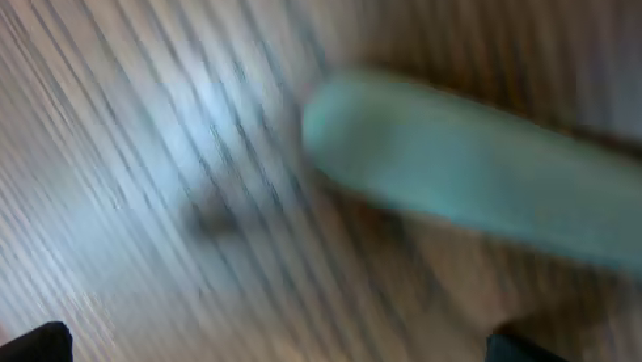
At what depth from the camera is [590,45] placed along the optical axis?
0.228ft

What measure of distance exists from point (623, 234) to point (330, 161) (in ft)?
0.177

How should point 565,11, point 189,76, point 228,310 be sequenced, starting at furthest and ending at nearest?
1. point 228,310
2. point 189,76
3. point 565,11

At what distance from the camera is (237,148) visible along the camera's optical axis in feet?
0.306

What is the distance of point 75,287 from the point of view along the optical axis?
12.9 centimetres

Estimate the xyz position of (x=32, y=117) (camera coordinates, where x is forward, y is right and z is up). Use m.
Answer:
(0.106, -0.076, 0.017)

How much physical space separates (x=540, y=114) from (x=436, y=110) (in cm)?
1.7

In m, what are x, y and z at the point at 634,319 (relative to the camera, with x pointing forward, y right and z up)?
(0.085, 0.059, -0.026)

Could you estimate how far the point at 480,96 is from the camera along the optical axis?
7.7 cm

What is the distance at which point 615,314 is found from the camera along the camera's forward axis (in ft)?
0.280

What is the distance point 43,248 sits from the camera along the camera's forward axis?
12.6 centimetres

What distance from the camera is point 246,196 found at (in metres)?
0.097

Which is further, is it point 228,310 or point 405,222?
point 228,310

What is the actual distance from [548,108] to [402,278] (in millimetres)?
44

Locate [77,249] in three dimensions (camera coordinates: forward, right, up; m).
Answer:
(0.121, -0.073, -0.021)

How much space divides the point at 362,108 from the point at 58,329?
0.077 metres

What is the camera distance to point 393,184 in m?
0.087

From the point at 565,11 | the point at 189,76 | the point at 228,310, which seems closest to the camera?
the point at 565,11

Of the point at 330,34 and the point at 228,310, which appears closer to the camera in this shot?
the point at 330,34

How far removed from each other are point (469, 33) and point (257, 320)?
84 millimetres

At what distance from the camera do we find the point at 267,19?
81 millimetres

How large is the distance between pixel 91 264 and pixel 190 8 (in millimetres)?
83
